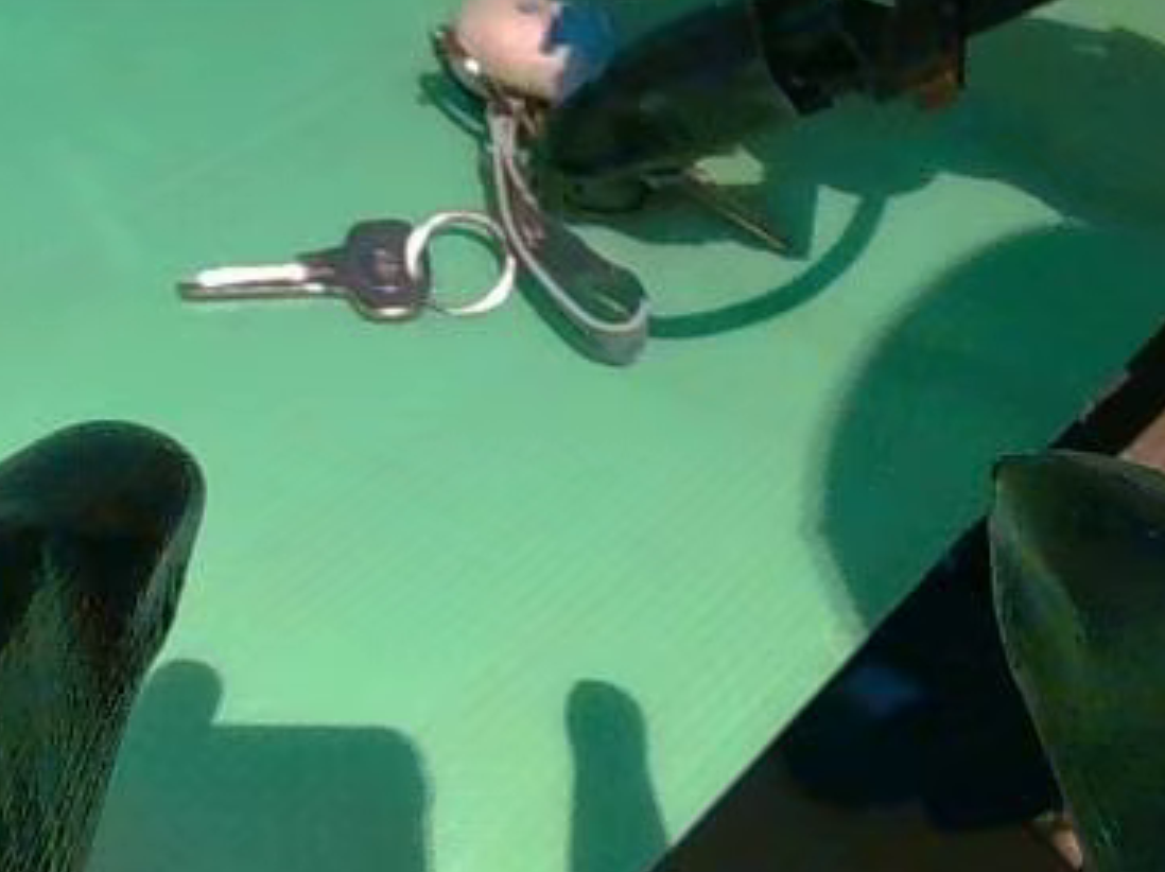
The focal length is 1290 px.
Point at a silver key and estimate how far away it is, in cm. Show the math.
Position in the image: (367, 268)
Opposite edges: (211, 270), (409, 270)
Size in the image = 409 − 211 = 198 px
Real size ≈ 4.0 cm
Depth = focal length × real size / size in the image = 1290 × 4.0 / 198 = 26.1 cm
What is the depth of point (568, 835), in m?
0.215
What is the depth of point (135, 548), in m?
0.089
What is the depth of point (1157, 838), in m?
0.079
